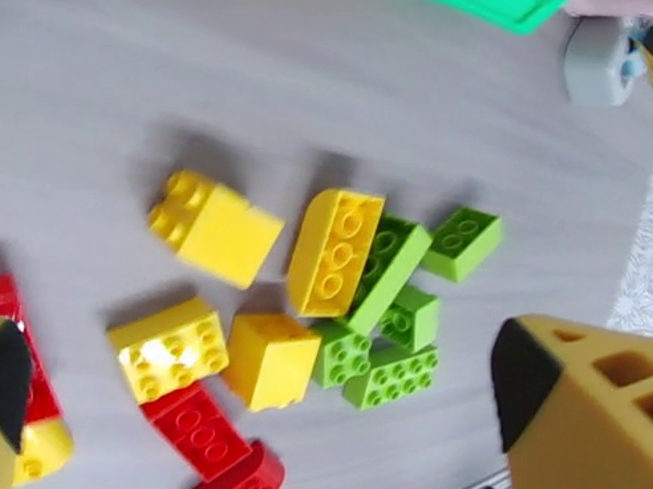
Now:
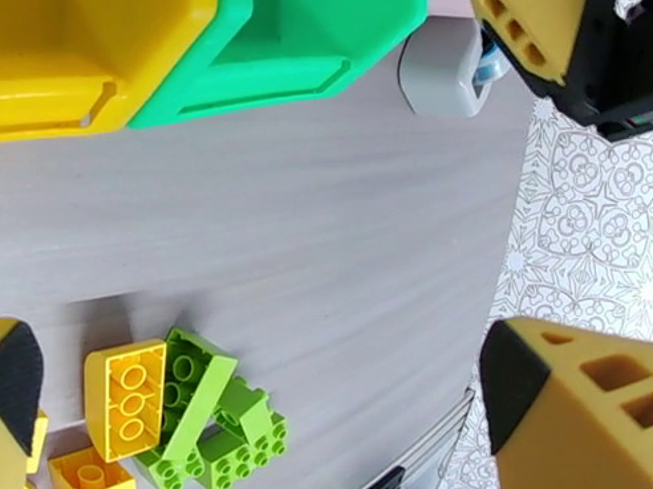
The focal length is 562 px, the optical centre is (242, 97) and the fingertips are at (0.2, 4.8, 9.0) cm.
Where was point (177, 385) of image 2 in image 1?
[375, 257]
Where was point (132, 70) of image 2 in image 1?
out of view
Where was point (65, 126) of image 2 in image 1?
out of view
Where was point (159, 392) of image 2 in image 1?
[364, 253]
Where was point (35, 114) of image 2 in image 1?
out of view
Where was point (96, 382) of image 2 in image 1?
[318, 221]
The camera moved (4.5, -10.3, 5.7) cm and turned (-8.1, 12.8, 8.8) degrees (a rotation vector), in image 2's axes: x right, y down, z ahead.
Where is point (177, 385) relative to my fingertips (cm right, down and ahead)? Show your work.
Match in image 1: (375, 257)
Lens distortion: too large to triangulate
Estimated depth ≈ 23.6 cm
Right of the camera ≈ -3.1 cm
Down from the camera ≈ 13.6 cm
From the fingertips = (right, down, depth) - fingertips = (-3.1, 13.6, 23.6) - (0.2, 4.8, 9.0) = (-3.3, 8.8, 14.6) cm
Between the fingers? no
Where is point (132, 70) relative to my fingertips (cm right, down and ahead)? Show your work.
Match in image 1: out of view, so can't triangulate
Estimated depth ≈ 16.4 cm
Right of the camera = (x - centre x) * depth / focal length = (132 - 242) * 16.4 / 562 = -3.2 cm
Down from the camera = (y - centre y) * depth / focal length = (70 - 97) * 16.4 / 562 = -0.8 cm
From the fingertips = (right, down, depth) - fingertips = (-3.2, -0.8, 16.4) - (0.2, 4.8, 9.0) = (-3.4, -5.6, 7.4) cm
Between the fingers? no
